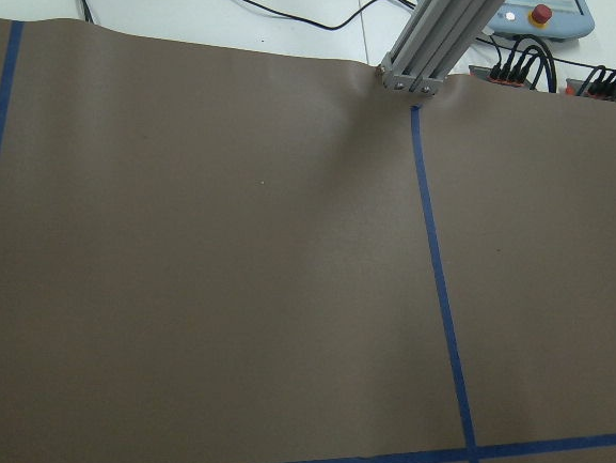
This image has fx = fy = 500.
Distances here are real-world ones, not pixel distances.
- the spot at pixel x=111, y=120 to the spot at pixel x=172, y=282 straight line: 16.3 centimetres
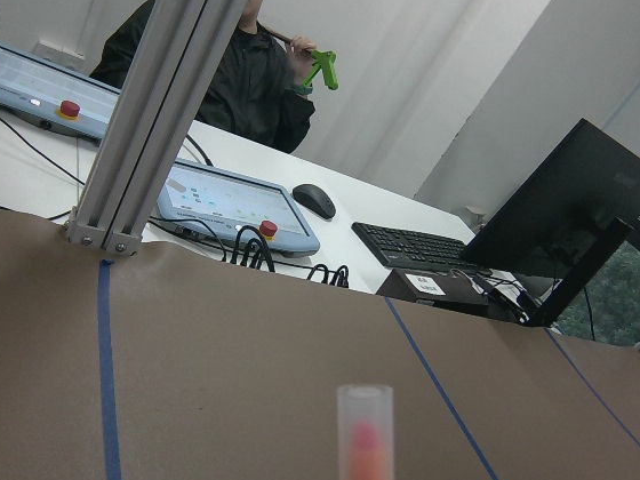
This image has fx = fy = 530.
- the spot at pixel x=526, y=206 to the spot at pixel x=601, y=422 straight line: 37.5 centimetres
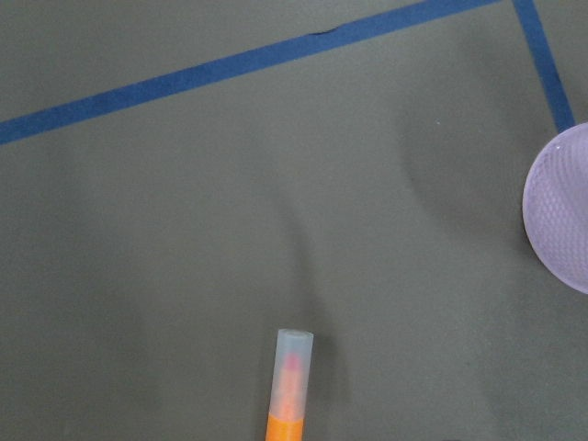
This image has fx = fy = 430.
- the spot at pixel x=325, y=292 to the spot at pixel x=409, y=359 straight line: 4.9 centimetres
